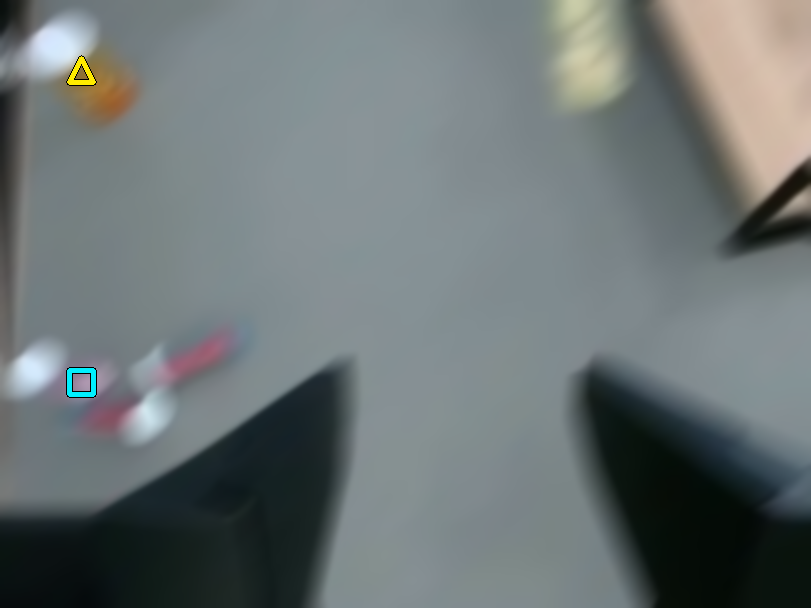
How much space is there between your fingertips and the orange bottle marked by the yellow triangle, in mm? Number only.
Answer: 448
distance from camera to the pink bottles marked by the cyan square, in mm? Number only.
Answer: 372
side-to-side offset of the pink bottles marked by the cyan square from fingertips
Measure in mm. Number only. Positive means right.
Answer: -243
